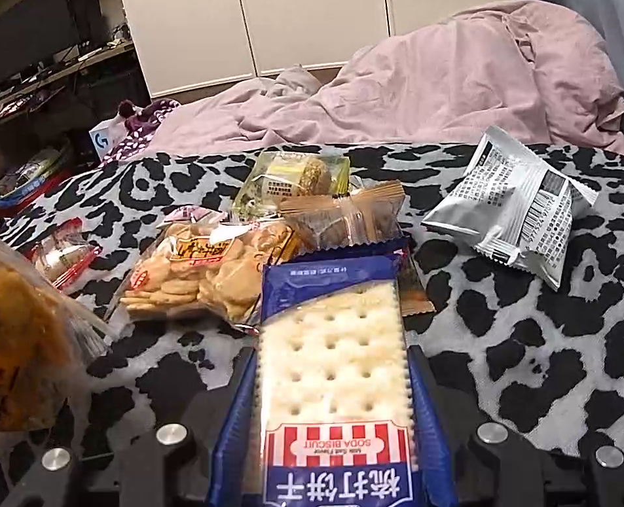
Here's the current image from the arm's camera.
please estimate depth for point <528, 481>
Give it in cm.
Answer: 5.8 centimetres.
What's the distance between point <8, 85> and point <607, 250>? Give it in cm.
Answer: 267.4 centimetres.
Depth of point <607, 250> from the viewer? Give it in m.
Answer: 0.187 metres.
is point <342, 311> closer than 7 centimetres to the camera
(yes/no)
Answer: No.
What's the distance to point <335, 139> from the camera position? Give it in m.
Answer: 0.653 metres.
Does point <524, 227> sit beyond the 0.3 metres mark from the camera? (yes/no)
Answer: No.
